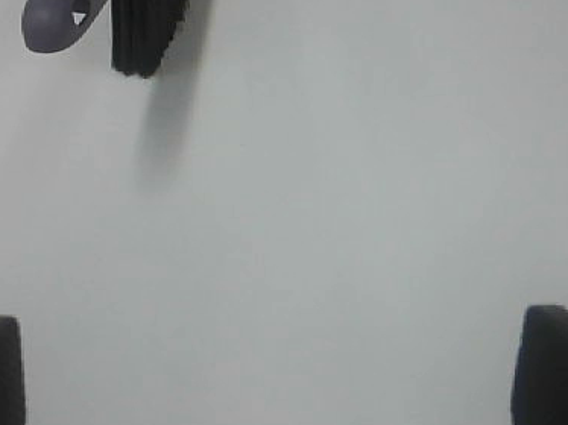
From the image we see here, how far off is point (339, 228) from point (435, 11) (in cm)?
23.4

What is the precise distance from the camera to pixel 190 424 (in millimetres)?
378

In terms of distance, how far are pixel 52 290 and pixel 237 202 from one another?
12.0cm

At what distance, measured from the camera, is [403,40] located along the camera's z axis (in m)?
0.570

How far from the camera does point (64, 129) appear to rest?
1.677ft

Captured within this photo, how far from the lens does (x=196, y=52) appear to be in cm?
56.4

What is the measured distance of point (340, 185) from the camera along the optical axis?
47.6 centimetres

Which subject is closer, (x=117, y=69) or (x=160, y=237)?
(x=160, y=237)

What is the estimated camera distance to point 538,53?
0.558 m

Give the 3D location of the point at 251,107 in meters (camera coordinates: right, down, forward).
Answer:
(-0.023, -0.073, 0.524)

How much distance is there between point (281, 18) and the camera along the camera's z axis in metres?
0.591

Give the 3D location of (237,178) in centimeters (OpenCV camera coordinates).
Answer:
(-3.0, -2.2, 48.2)

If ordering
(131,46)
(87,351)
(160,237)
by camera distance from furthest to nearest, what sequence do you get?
(131,46)
(160,237)
(87,351)

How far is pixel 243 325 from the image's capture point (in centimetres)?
41.3

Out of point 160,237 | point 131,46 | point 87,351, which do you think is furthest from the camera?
point 131,46

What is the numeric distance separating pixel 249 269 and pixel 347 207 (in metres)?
0.074

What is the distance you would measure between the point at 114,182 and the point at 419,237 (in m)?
0.192

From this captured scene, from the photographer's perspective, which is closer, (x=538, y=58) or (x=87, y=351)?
(x=87, y=351)

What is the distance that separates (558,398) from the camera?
10.7 cm

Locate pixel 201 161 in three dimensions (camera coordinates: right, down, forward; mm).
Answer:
(-54, -33, 491)

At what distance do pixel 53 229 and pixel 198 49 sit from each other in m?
0.189

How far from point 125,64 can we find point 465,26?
259 mm

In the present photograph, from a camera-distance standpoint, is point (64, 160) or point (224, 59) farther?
point (224, 59)
